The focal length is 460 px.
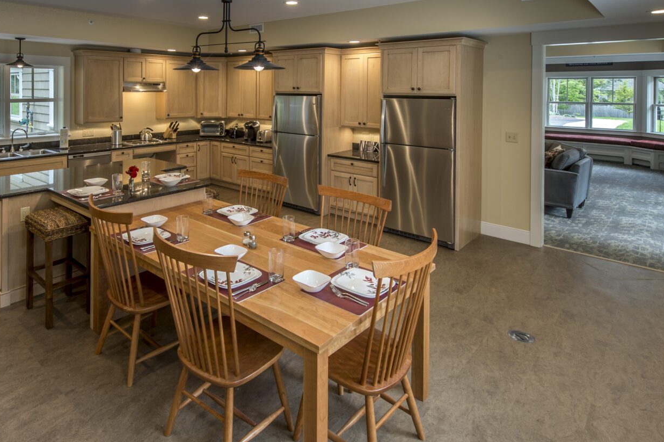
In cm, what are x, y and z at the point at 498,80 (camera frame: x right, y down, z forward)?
(188, -163, 554)

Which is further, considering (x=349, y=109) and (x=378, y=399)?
(x=349, y=109)

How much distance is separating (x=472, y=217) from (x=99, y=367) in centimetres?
435

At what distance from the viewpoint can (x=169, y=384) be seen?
2734 millimetres

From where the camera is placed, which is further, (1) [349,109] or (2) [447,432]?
(1) [349,109]

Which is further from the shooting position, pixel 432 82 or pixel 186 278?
pixel 432 82

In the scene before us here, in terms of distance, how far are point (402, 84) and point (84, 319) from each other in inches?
162

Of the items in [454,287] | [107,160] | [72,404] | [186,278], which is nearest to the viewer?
[186,278]

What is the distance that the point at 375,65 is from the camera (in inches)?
240

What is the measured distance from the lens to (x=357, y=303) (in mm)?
2183

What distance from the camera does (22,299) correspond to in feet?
11.6

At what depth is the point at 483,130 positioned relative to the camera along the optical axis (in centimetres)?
575

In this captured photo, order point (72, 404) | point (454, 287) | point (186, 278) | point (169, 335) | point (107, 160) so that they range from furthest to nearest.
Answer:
1. point (107, 160)
2. point (454, 287)
3. point (169, 335)
4. point (72, 404)
5. point (186, 278)

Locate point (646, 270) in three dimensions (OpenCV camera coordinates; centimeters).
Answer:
(301, 45, 510)

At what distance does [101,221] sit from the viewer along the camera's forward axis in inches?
103

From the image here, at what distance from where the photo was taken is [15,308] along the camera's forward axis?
343 cm

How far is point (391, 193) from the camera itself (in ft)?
18.9

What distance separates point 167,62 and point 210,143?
1546mm

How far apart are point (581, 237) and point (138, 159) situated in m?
5.88

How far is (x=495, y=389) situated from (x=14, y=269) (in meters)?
3.52

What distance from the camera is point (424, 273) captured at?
220 cm

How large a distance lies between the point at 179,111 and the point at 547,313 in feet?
20.0

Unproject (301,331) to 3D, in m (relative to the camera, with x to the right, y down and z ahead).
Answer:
(-0.14, 0.44, 1.91)
